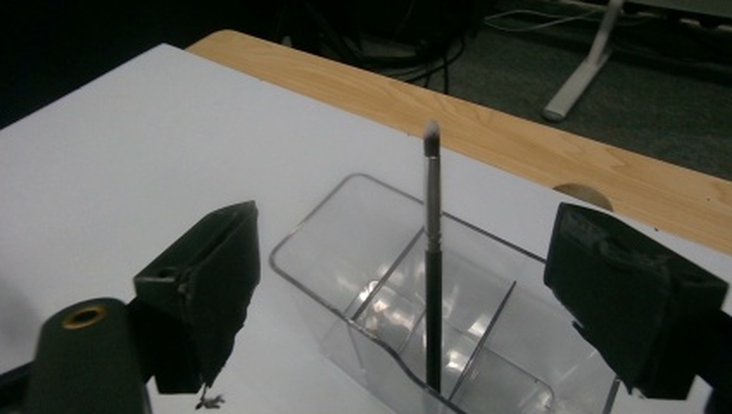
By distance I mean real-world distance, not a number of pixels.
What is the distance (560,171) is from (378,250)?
21.5cm

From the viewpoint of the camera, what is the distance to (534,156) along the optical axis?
34.4 cm

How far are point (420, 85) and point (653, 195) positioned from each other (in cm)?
127.2

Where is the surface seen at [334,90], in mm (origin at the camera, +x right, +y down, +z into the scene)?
(-37, -137, 442)

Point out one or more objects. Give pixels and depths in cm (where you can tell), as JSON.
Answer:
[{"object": "clear organizer", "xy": [346, 233]}, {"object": "brush", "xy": [432, 259], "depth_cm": 15.4}]

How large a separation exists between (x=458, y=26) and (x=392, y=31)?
1.039 feet

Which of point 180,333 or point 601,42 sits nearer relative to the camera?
point 180,333

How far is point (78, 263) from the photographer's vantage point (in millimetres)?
288

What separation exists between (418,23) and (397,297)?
1.47m

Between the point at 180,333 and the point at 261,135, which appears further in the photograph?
the point at 261,135

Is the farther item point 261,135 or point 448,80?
point 448,80

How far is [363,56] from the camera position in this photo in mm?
1552

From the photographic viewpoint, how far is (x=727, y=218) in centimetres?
28.4

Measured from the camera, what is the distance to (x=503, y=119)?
0.38 meters

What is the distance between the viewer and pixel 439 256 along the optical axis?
0.505ft

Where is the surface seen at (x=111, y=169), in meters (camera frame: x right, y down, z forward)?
(-0.243, -0.035, 0.356)

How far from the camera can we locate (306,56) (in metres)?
0.50

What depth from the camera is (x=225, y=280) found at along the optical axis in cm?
7.5
